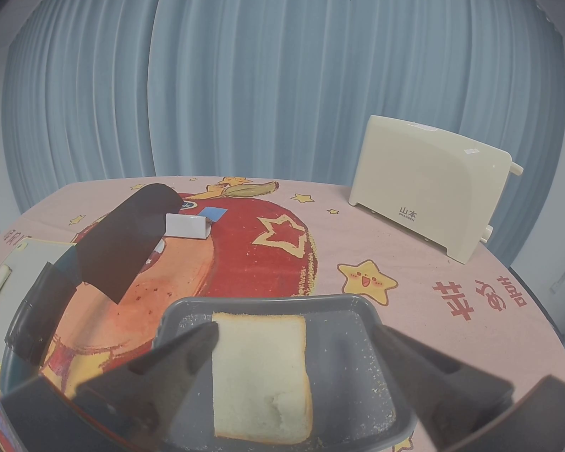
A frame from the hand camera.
* **camera proximity the point at [156, 266] vs the grey plate at [363, 380]:** The grey plate at [363, 380]
* **the point at [170, 182] behind the point at [275, 297] (depth):** 26.0 centimeters
* **larger camera distance the point at [317, 95] or the point at [421, 203]:** The point at [317, 95]
* **estimated depth of the point at [179, 96]:** 72.0 centimeters
* **estimated 3D distance, the grey plate at [363, 380] to the point at [421, 203]:** 23.3 centimeters
* **the point at [414, 95] depth from viewpoint:** 63.6 centimeters
